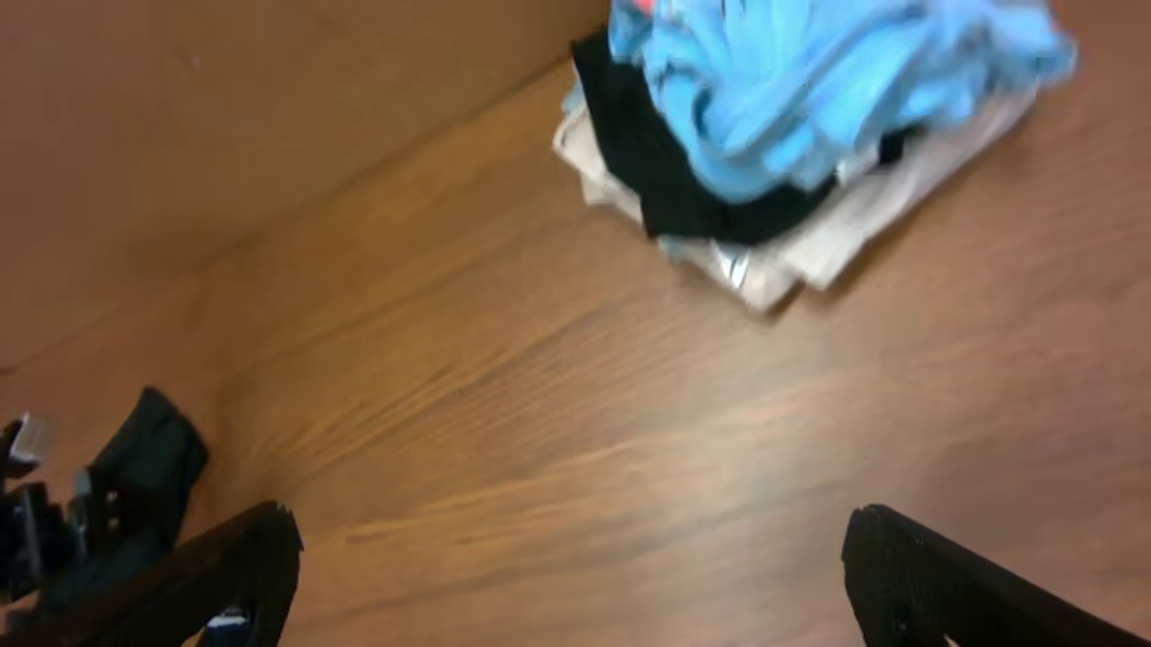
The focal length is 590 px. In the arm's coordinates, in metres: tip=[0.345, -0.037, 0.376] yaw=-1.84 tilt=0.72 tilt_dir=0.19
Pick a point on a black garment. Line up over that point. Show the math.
Black garment: pixel (644, 159)
Where the gripper would land: (755, 460)
Offset right in the image ≈ -0.053 m
Offset up in the image ≈ 0.205 m
Image right, in the arm's axes = (cos(yaw), sin(yaw)) = (cos(-1.84), sin(-1.84)) = (-0.266, -0.964)
Image up, in the arm's axes = (-sin(yaw), cos(yaw)) = (0.964, -0.266)
Move = offset right * image right + offset up * image up = -0.053 * (-0.266, -0.964) + 0.205 * (0.964, -0.266) = (0.212, -0.003) m
New position = tip + move = (0.345, -0.037) + (0.212, -0.003) = (0.557, -0.040) m
Length of the move = sqrt(0.212^2 + (-0.003)^2) = 0.212 m
Lined up before the move (within 0.02 m)? 0.212 >= 0.02, so no
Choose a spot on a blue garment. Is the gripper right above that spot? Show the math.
Blue garment: pixel (785, 78)
Where the gripper would land: (755, 460)
Offset right in the image ≈ 0.039 m
Offset up in the image ≈ 0.203 m
Image right, in the arm's axes = (cos(yaw), sin(yaw)) = (cos(-1.84), sin(-1.84)) = (-0.266, -0.964)
Image up, in the arm's axes = (-sin(yaw), cos(yaw)) = (0.964, -0.266)
Move = offset right * image right + offset up * image up = 0.039 * (-0.266, -0.964) + 0.203 * (0.964, -0.266) = (0.185, -0.092) m
New position = tip + move = (0.345, -0.037) + (0.185, -0.092) = (0.530, -0.129) m
Length of the move = sqrt(0.185^2 + (-0.092)^2) = 0.207 m
Lined up (within 0.02 m)? 0.207 >= 0.02, so no
